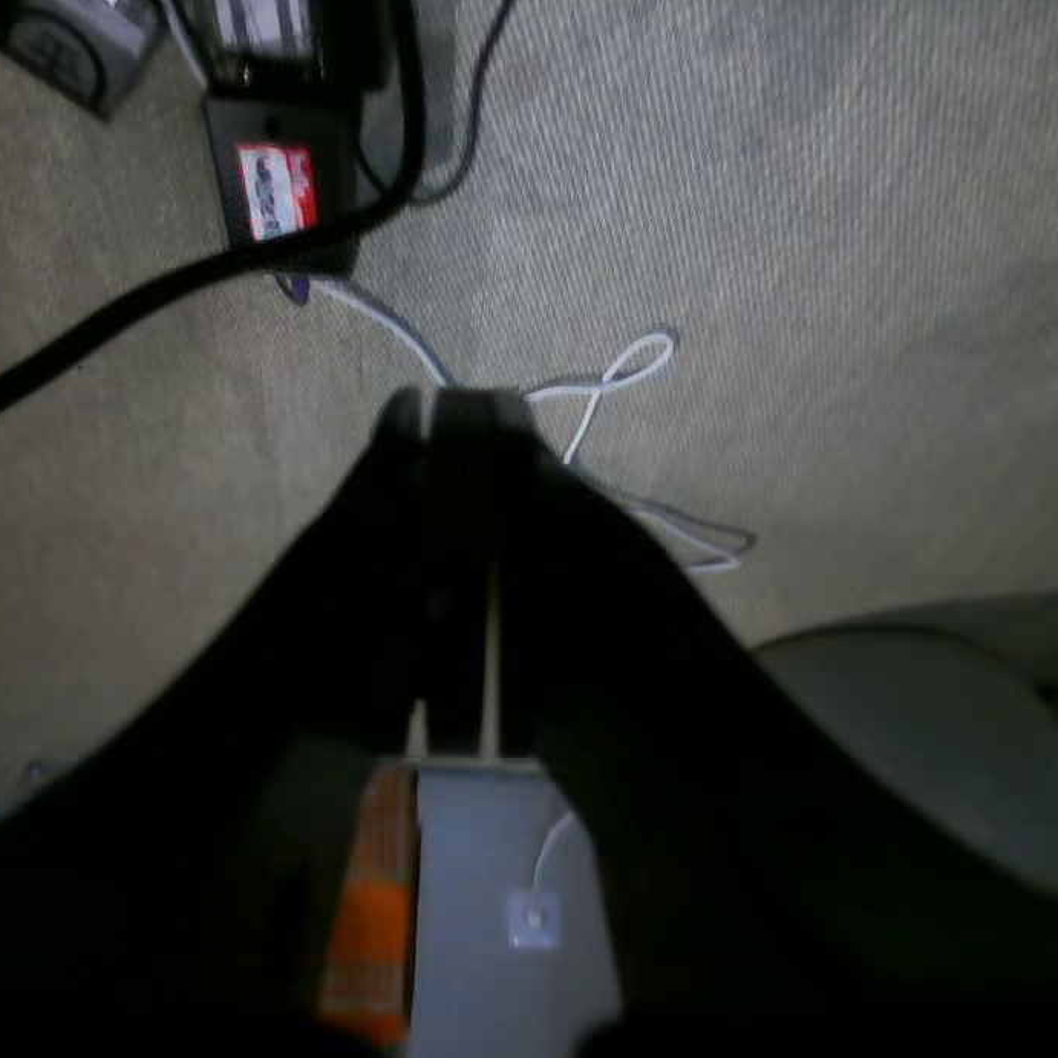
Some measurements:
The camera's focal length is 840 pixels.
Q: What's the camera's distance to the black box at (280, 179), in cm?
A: Approx. 58.4 centimetres
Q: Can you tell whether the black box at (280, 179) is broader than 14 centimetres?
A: Nope
